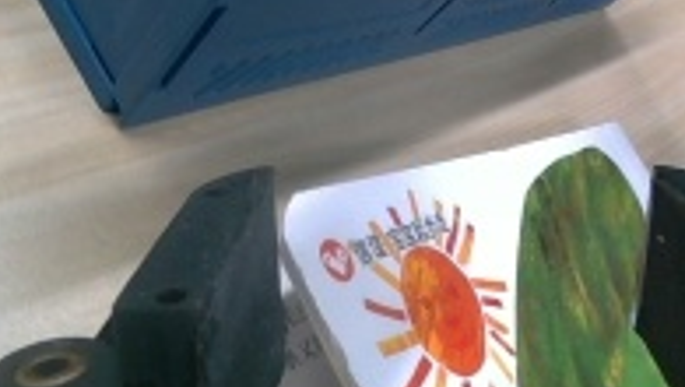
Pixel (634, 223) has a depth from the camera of 0.203 metres.
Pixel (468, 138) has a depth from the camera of 0.221 metres.
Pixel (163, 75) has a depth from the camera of 0.138 metres.
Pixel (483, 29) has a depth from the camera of 0.238 metres.
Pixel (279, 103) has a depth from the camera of 0.181 metres.
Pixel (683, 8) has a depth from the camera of 0.402 metres.
